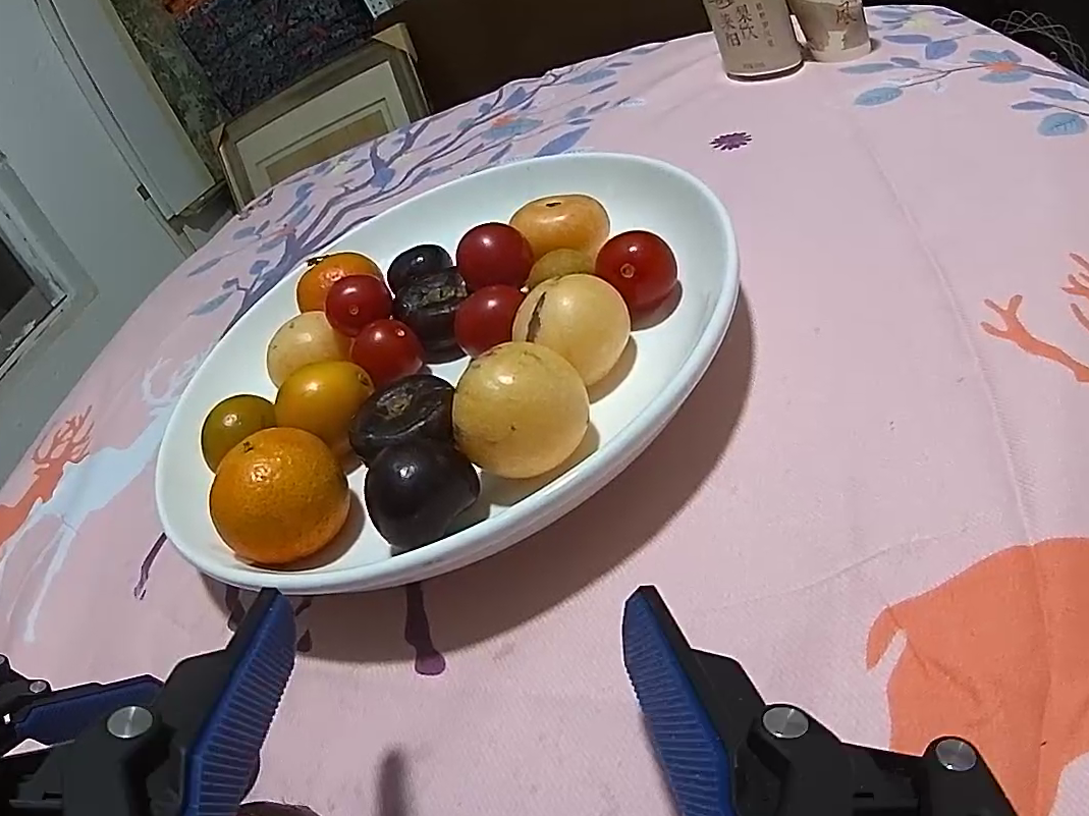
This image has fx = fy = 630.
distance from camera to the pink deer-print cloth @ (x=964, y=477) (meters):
0.13
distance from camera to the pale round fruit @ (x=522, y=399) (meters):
0.17
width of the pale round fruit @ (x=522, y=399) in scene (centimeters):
4
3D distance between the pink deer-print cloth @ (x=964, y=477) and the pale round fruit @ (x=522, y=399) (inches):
5
